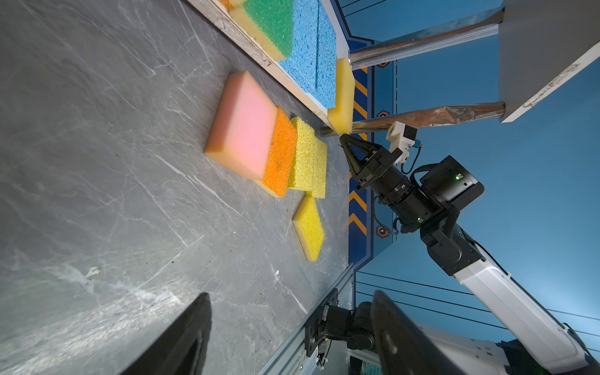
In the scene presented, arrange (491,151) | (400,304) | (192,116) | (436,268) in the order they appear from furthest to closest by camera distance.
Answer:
(400,304) → (436,268) → (491,151) → (192,116)

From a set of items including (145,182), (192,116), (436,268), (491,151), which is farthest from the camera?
(436,268)

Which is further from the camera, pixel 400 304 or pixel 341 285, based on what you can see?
pixel 400 304

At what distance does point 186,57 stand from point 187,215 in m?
0.15

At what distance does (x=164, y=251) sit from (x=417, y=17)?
2.751 feet

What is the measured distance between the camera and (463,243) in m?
0.33

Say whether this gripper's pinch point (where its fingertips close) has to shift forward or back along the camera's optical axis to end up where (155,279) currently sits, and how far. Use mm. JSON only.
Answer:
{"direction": "forward", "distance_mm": 90}

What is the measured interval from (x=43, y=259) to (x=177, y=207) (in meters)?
0.09

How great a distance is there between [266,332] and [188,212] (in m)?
0.23

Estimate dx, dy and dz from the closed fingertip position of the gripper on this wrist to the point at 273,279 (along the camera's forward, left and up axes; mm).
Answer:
(250, 29, -96)

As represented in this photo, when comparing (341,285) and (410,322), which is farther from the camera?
(341,285)

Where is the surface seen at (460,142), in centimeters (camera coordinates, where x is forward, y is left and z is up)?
(66.5, -53.4, 12.3)

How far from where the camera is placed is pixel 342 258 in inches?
26.84

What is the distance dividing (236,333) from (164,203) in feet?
0.61

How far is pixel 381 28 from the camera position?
0.68 meters

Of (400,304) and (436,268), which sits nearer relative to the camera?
(436,268)

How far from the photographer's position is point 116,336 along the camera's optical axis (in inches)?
6.28

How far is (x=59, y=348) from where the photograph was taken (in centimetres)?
13.4

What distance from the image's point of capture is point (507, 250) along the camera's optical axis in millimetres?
606

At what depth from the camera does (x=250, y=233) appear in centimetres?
29.3

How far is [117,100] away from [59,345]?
0.521ft

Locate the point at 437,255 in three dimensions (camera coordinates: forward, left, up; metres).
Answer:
(0.345, -0.238, -0.110)

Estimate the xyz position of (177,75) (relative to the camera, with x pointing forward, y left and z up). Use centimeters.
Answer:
(20.0, 10.8, 9.7)

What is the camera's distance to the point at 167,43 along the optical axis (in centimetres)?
19.2

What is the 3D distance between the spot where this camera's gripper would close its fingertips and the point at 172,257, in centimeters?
15.2

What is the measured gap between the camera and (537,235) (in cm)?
57.7

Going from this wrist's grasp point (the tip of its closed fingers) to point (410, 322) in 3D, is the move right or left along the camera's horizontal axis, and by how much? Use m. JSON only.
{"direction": "right", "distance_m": 0.042}
